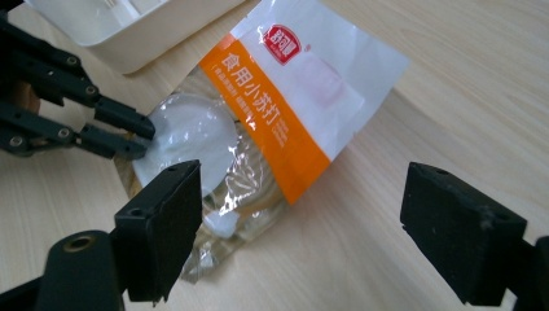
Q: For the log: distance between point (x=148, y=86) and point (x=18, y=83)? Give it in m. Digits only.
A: 0.102
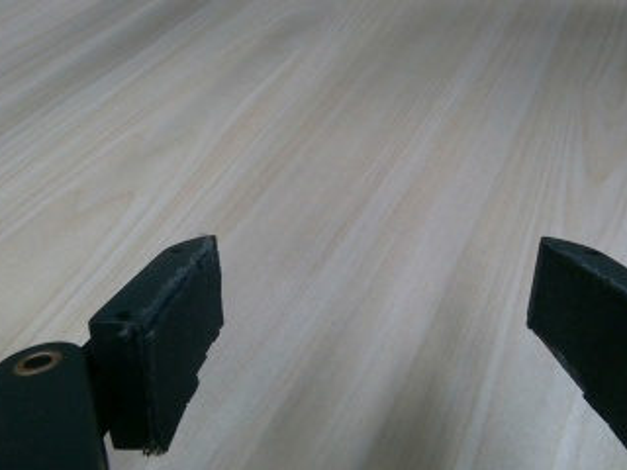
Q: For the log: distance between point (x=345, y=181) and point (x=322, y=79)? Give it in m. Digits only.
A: 0.070
